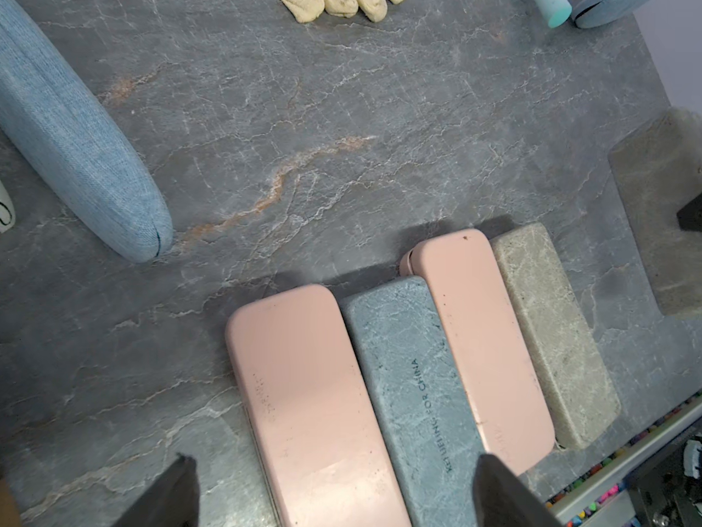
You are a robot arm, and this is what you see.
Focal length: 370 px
aligned with the grey case near (413, 383) within 4.1 cm? Answer: No
Estimate how much forward motion is left before the fingertips come level with the grey case near (413, 383). Answer: 11.3 cm
